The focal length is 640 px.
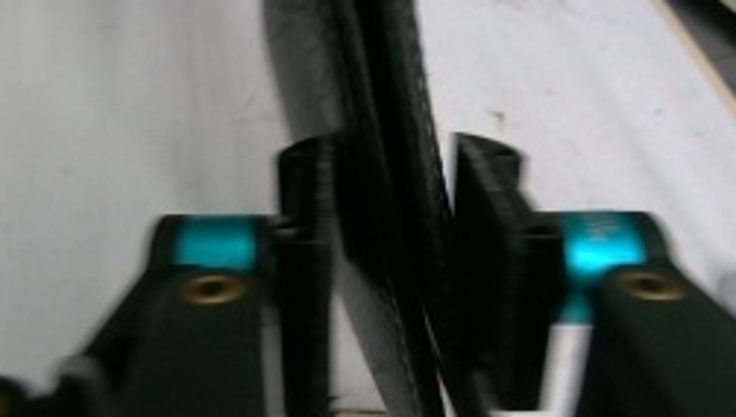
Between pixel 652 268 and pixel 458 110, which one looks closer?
pixel 652 268

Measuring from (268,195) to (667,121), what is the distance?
1.007 feet

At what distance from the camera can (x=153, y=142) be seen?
0.755 feet

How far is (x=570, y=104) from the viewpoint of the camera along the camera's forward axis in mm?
383

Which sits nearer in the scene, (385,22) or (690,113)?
(385,22)

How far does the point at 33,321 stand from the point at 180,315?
131 millimetres

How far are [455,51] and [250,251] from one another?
299mm

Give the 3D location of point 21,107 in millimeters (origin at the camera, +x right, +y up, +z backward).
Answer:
(-119, 35, -214)

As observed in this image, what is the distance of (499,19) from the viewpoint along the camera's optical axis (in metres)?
0.409

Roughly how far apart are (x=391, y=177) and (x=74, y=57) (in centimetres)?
18.7

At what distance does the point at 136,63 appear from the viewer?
249 mm

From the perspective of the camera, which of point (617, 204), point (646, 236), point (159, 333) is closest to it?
point (159, 333)

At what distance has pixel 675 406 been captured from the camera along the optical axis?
0.196ft

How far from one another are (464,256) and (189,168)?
0.153m

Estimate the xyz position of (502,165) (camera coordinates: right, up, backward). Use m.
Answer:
(0.022, 0.007, -0.105)

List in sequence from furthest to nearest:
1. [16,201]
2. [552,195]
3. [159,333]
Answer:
[552,195] > [16,201] > [159,333]

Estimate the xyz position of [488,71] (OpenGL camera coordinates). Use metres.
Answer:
(0.067, 0.077, -0.363)

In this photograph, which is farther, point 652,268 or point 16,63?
point 16,63

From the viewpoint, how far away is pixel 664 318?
0.071 meters

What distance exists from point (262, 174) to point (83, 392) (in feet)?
0.603

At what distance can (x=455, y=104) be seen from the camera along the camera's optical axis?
0.330 meters

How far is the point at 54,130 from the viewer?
0.704 feet

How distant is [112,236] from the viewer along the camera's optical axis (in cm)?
20.1
